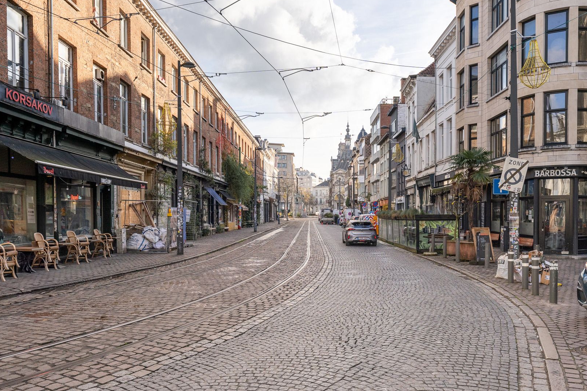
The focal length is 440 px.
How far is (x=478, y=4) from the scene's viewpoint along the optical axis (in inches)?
913

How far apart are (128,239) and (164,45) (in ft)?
39.8

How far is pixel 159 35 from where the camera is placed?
24.3 metres

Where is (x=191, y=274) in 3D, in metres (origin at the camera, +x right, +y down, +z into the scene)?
(-2.99, 2.31, 12.79)

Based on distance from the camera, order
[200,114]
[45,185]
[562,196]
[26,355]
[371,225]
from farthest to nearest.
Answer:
[200,114]
[371,225]
[562,196]
[45,185]
[26,355]

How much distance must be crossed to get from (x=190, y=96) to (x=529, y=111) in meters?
20.9

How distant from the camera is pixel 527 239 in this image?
1924 cm

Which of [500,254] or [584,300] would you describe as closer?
[584,300]

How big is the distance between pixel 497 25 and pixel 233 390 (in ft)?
74.5

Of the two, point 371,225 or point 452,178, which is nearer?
point 452,178

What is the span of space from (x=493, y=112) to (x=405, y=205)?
20.1 m

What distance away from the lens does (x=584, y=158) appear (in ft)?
58.2

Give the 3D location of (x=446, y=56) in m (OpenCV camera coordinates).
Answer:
(9.78, -8.92, 28.55)

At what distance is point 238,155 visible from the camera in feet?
155

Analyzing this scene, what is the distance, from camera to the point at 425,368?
488 centimetres

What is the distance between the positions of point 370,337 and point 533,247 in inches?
615

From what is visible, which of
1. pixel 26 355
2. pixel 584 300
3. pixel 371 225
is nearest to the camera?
pixel 26 355

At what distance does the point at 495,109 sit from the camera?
21.6m

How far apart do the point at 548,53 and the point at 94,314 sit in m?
19.2

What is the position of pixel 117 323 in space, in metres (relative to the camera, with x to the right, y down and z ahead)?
(-2.75, 2.01, 6.79)

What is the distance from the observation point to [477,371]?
482cm

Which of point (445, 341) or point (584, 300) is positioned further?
point (584, 300)

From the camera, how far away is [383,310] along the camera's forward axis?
784cm
